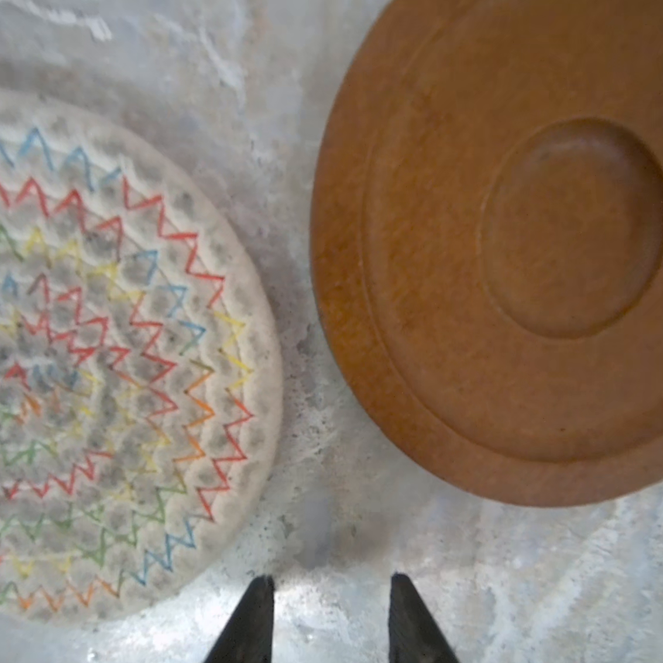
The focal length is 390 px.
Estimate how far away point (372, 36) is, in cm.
7.6
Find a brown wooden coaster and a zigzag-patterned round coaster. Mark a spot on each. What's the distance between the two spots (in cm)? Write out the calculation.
Brown wooden coaster: at (583, 176), depth: about 8.5 cm
Zigzag-patterned round coaster: at (33, 354), depth: about 8.2 cm
Difference across the image: about 12.2 cm
Depth difference = 8.5 - 8.2 = 0.3 cm
Total distance = sqrt(difference across the image^2 + depth difference^2) = sqrt(12.2^2 + 0.3^2) = 12.2 cm
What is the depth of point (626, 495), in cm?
10.1
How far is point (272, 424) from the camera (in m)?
0.089
